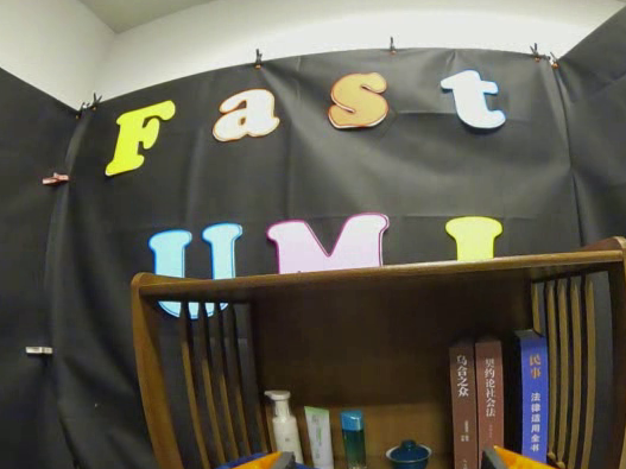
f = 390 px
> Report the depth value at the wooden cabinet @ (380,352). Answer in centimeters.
70.9 centimeters
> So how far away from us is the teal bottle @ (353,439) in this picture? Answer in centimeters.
59.0 centimeters
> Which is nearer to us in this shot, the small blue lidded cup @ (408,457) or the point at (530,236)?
The small blue lidded cup @ (408,457)
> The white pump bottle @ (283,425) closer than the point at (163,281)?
No
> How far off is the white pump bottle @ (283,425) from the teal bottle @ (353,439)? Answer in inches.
5.1 inches
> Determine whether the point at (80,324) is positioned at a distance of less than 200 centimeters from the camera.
Yes
